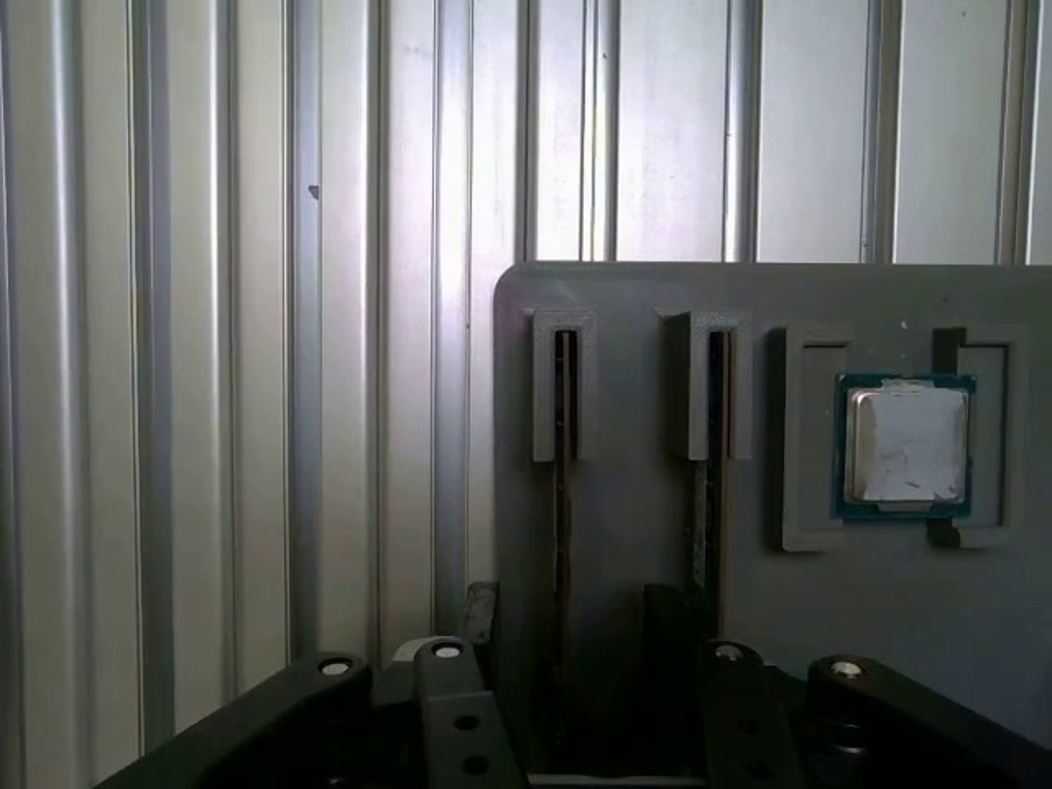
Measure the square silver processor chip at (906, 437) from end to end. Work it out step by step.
Physical span ≈ 3.3 cm
Edge pixels: (904, 508), (909, 380)
Apparent span = √((909 - 904)² + (508 - 380)²) = 128 px
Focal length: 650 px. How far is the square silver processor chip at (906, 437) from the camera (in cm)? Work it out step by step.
Depth = focal length × physical span / apparent span = 650 × 3.3 / 128 = 16.8 cm
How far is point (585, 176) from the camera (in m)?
0.176
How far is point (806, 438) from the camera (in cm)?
16.5
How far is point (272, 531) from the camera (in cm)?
17.7
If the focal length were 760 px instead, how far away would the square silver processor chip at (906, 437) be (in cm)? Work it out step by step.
Depth = focal length × physical span / apparent span = 760 × 3.3 / 128 = 19.6 cm
